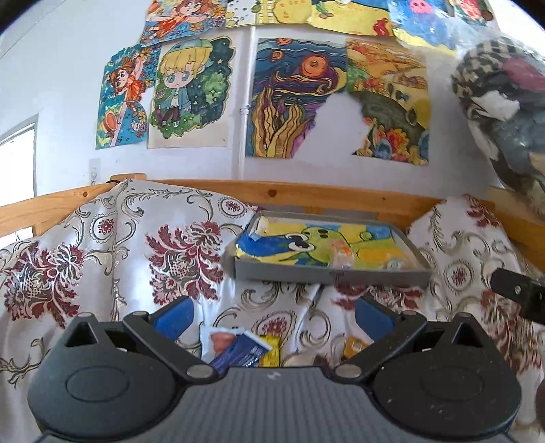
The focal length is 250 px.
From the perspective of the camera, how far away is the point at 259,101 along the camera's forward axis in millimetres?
630

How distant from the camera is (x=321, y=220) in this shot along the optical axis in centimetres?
63.7

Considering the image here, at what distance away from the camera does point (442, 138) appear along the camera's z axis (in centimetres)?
60.4

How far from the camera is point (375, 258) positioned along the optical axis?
0.505m

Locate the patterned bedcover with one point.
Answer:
[112,259]

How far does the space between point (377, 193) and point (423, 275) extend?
0.920 ft

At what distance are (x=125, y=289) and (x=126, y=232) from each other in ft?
0.391

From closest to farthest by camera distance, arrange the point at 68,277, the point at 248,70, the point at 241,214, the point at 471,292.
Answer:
the point at 68,277 → the point at 471,292 → the point at 241,214 → the point at 248,70

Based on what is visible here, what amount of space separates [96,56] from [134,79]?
0.288 metres

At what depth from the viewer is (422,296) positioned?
1.252ft

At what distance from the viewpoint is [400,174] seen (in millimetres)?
652

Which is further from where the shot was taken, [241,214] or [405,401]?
[241,214]

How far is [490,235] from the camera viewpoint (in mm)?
368

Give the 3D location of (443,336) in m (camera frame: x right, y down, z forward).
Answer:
(0.058, 0.035, 0.068)

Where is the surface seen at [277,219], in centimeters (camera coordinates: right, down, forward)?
(0.6, -4.4, 64.1)

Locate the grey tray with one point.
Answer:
(327, 274)

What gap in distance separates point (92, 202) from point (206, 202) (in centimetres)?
25.7

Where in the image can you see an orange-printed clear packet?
(340,255)

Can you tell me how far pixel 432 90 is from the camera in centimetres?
56.5
